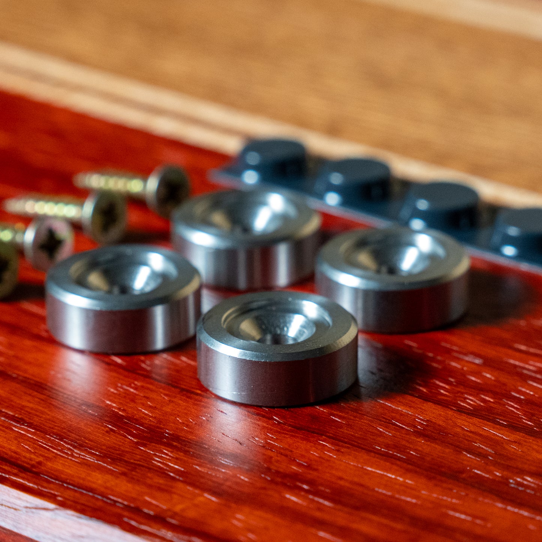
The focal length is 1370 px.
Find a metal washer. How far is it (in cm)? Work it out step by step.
Position in the image: (277, 348)
Edge pixels: (197, 349), (356, 348)
Apparent size = √((356 - 197)² + (349 - 348)²) = 159 px
Actual size ≈ 1.9 cm
Distance from the camera = focal length · actual size / apparent size = 1370 · 1.9 / 159 = 16.4 cm
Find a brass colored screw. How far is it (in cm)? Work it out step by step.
Position in the image: (142, 188)
Edge pixels: (73, 178), (189, 191)
Apparent size = √((189 - 73)² + (191 - 178)²) = 117 px
Actual size ≈ 1.8 cm
Distance from the camera = focal length · actual size / apparent size = 1370 · 1.8 / 117 = 21.1 cm
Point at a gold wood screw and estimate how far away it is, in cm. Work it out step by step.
Position in the image: (78, 212)
Edge pixels: (4, 200), (125, 220)
Apparent size = √((125 - 4)² + (220 - 200)²) = 123 px
Actual size ≈ 1.8 cm
Distance from the camera = focal length · actual size / apparent size = 1370 · 1.8 / 123 = 20.0 cm
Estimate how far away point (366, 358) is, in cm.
17.1
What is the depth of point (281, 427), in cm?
15.8
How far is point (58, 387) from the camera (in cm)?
16.6
